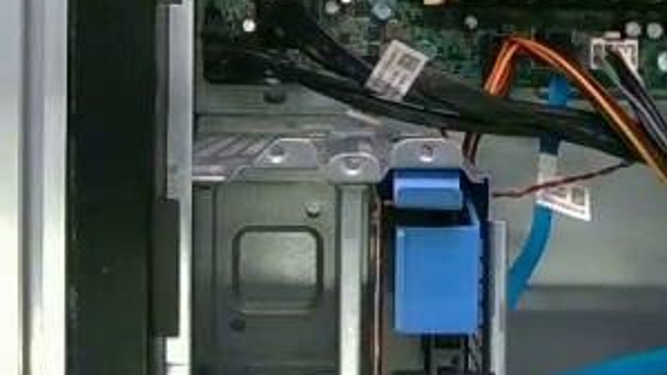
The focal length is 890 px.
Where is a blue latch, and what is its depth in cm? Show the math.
Pixel: (440, 228)
Edges: (438, 170), (438, 333)
Apparent size = 333 - 170 = 163 px
Actual size ≈ 4.0 cm
Depth = focal length × actual size / apparent size = 890 × 4.0 / 163 = 21.8 cm
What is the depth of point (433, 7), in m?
0.355
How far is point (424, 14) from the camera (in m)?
0.356
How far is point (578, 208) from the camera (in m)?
0.316
